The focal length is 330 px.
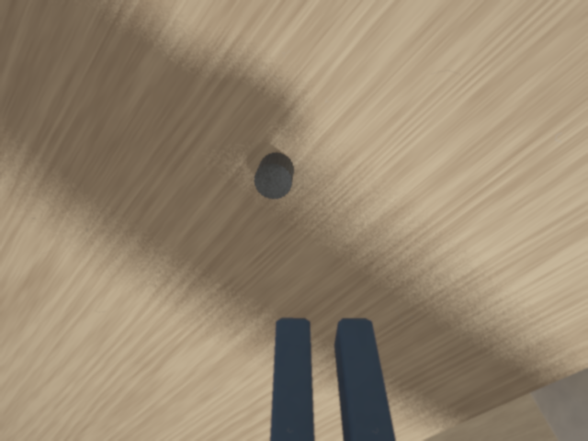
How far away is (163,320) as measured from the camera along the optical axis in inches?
11.25

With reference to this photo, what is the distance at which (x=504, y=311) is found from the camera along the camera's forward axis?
26.0cm

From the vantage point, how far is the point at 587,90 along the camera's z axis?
7.08 inches

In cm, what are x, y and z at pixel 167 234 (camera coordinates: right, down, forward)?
(-9.3, 1.0, 24.2)

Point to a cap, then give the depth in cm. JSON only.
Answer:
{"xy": [274, 175], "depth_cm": 19.1}

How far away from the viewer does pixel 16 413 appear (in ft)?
1.224

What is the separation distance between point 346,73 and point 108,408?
0.406m

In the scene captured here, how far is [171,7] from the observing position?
0.564 feet

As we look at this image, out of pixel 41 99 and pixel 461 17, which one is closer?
pixel 461 17

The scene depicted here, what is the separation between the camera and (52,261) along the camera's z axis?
26.0 cm

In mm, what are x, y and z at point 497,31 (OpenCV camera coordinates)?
(105, -97, 169)

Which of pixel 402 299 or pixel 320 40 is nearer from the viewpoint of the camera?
pixel 320 40

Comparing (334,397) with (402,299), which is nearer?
(402,299)

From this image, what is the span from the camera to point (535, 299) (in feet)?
0.827

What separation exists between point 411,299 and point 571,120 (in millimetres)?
154

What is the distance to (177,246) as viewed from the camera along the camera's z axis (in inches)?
9.71

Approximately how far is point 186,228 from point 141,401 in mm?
232

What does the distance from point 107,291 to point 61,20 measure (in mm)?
195
